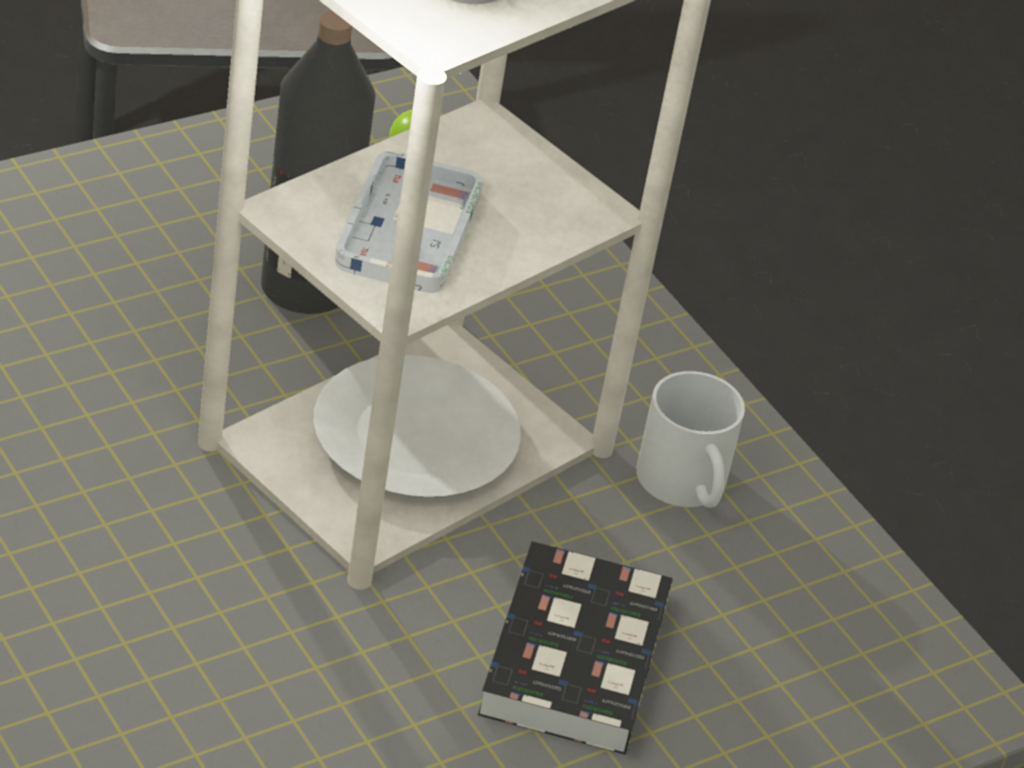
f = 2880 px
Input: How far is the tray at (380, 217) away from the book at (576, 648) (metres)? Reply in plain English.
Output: The tray at (380, 217) and the book at (576, 648) are 0.4 m apart.
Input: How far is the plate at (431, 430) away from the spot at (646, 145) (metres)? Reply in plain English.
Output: The plate at (431, 430) and the spot at (646, 145) are 2.1 m apart.
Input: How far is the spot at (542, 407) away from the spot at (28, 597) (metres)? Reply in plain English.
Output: The spot at (542, 407) and the spot at (28, 597) are 0.5 m apart.
